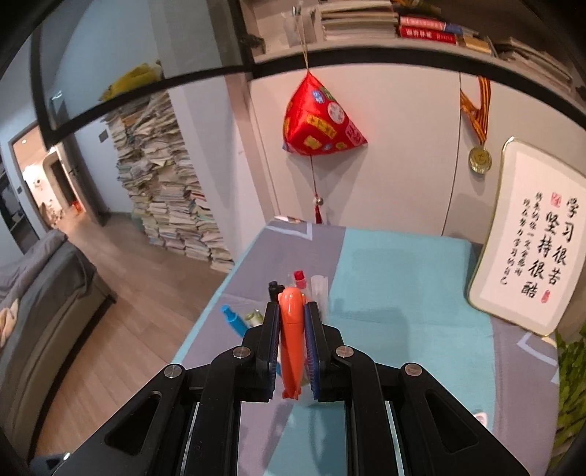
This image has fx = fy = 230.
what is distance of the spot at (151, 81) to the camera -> 25.3 centimetres.
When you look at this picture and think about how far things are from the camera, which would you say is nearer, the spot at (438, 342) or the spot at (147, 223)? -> The spot at (438, 342).
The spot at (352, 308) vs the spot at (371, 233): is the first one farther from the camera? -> No.
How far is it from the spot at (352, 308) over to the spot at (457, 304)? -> 15.9 centimetres.
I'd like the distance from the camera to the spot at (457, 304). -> 25.3 centimetres.
